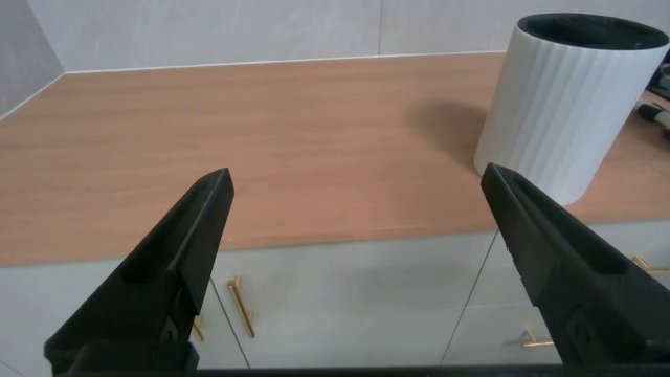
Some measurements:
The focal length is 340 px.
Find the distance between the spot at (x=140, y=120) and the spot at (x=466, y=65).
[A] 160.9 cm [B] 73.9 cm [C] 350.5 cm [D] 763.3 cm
B
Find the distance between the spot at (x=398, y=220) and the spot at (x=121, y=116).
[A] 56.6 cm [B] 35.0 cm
A
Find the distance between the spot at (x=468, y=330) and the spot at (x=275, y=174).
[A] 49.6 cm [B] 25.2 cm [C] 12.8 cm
A
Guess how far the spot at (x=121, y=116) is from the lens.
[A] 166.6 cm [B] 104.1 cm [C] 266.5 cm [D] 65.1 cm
D
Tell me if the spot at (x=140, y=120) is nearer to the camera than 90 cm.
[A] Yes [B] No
A
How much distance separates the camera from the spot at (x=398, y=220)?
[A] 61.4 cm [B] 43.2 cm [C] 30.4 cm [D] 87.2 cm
B
